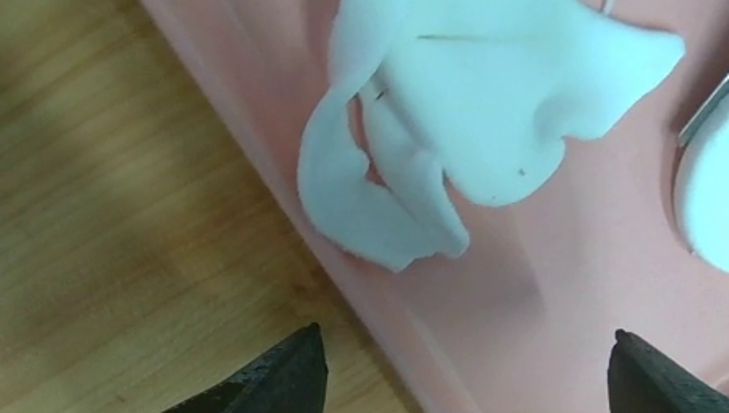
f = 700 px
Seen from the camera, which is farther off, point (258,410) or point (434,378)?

point (434,378)

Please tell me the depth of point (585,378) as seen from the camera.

6.9 inches

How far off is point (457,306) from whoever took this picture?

6.2 inches

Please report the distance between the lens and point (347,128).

4.9 inches

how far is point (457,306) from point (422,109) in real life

2.0 inches

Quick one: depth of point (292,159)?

5.4 inches

